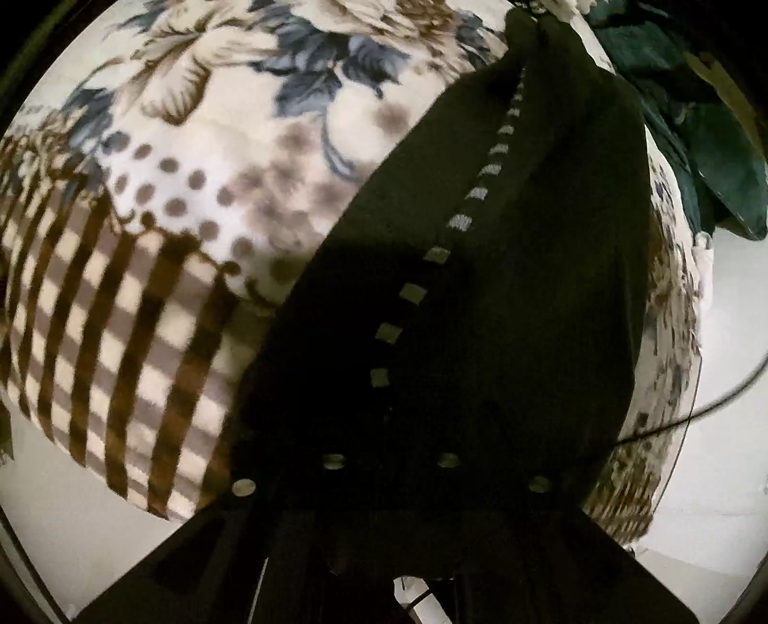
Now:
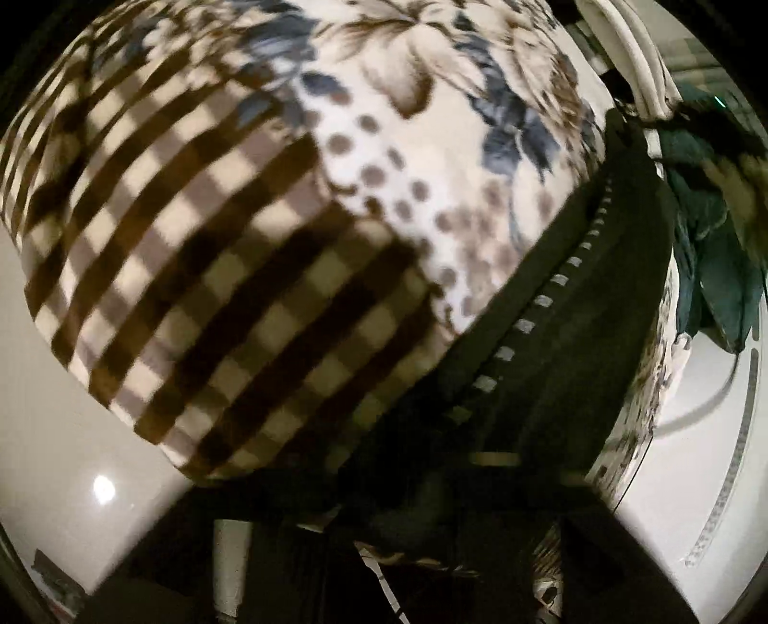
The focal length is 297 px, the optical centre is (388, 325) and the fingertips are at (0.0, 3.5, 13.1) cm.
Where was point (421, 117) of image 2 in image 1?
[196, 112]
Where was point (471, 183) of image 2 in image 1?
[259, 140]
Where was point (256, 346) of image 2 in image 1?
[103, 369]
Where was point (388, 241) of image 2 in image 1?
[162, 243]
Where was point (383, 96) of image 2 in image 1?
[157, 118]
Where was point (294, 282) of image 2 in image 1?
[111, 310]
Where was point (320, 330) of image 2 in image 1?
[136, 344]
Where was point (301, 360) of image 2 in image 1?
[130, 374]
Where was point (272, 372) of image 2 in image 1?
[118, 390]
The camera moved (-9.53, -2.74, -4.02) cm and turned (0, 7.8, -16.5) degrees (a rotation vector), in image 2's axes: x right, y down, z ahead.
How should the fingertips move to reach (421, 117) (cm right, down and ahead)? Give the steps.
Match in image 1: (196, 112)
Lens distortion: too large to triangulate
Depth by eye ~ 12.7 cm
Right of the camera ~ 1.8 cm
Down from the camera ~ -10.9 cm
Offset = (right, down, depth) - fingertips = (1.8, -10.9, 12.7) - (0.0, 3.5, 13.1) = (1.8, -14.4, -0.4) cm
If I closed now, would that point be between the fingertips? no
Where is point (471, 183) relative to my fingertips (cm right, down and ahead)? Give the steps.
Match in image 1: (259, 140)
Lens distortion: too large to triangulate
Depth by eye ~ 14.6 cm
Right of the camera ~ 4.6 cm
Down from the camera ~ -7.8 cm
Offset = (right, down, depth) - fingertips = (4.6, -7.8, 14.6) - (0.0, 3.5, 13.1) = (4.6, -11.3, 1.5) cm
If I closed now, would that point be between the fingertips? no
